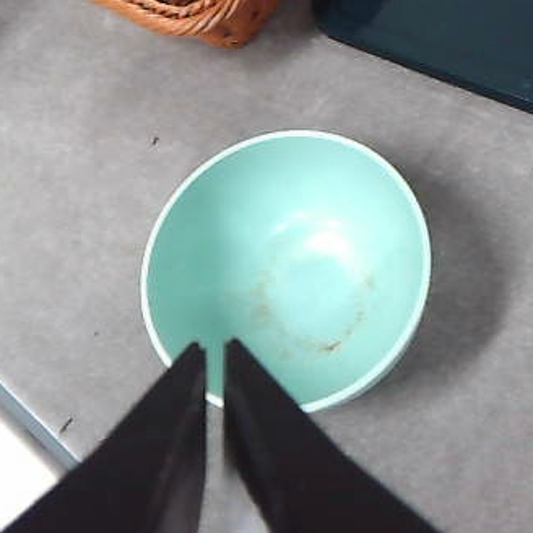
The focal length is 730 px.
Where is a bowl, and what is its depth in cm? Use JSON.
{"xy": [286, 249], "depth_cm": 35.0}
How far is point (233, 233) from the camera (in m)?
0.343
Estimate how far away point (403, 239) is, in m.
0.307
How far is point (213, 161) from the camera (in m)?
0.325
